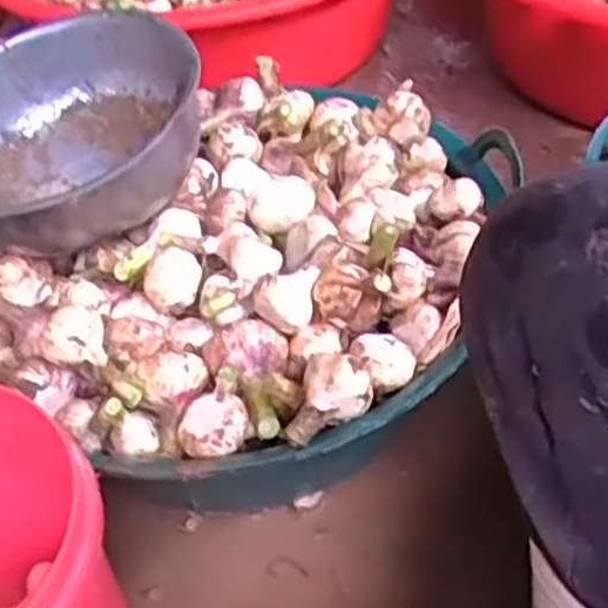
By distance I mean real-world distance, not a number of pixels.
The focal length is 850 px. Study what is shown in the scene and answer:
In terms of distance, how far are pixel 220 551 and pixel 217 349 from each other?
20.4 cm

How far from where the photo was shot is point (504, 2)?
3.684 ft

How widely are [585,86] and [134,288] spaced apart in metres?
0.67

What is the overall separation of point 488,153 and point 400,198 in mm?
103

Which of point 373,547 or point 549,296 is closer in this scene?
point 549,296

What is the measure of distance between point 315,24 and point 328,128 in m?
0.36

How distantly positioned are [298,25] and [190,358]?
2.057 feet

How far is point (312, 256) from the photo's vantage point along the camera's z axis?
707 mm

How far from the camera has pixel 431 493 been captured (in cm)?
78.1

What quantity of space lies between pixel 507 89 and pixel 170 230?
27.24 inches

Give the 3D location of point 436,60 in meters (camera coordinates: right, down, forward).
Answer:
(0.200, -0.367, 1.311)

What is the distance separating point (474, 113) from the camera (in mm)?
1276

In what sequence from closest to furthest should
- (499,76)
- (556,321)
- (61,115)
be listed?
1. (556,321)
2. (61,115)
3. (499,76)

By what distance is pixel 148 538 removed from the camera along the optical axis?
2.503ft

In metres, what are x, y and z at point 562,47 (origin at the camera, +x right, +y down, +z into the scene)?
(0.316, -0.312, 1.055)

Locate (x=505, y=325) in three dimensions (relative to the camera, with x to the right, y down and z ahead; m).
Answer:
(0.084, 0.009, 0.356)

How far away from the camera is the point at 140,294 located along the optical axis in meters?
0.73

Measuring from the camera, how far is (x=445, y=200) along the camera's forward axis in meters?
0.80

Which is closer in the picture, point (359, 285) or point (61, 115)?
point (359, 285)

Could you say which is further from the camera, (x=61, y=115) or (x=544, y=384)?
(x=61, y=115)

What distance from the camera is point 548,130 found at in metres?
1.16

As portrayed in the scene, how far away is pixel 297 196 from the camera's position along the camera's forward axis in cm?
76.6

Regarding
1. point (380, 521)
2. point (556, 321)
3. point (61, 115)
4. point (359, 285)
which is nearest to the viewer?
point (556, 321)
